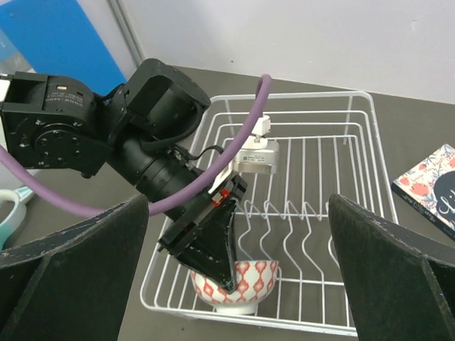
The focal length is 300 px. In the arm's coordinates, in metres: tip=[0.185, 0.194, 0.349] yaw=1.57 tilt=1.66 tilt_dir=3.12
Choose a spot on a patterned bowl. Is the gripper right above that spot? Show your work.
Patterned bowl: pixel (256, 275)
Where the gripper would land: below the picture
Gap right in the picture ≈ -0.013 m
Gap up in the picture ≈ 0.064 m
Picture right, in the arm's axes = (cos(yaw), sin(yaw)) = (cos(1.57), sin(1.57)) = (0.001, 1.000)
Picture up, in the arm's axes = (-sin(yaw), cos(yaw)) = (-1.000, 0.001)
Move = gap right · picture right + gap up · picture up = -0.013 · (0.001, 1.000) + 0.064 · (-1.000, 0.001) = (-0.064, -0.013) m
Target = tip + move = (0.185, 0.194) + (-0.064, -0.013) = (0.121, 0.181) m
Length of the move = √((-0.064)² + (-0.013)²) = 0.065 m
Lined up (within 0.02 m)? 0.065 ≥ 0.02, so no
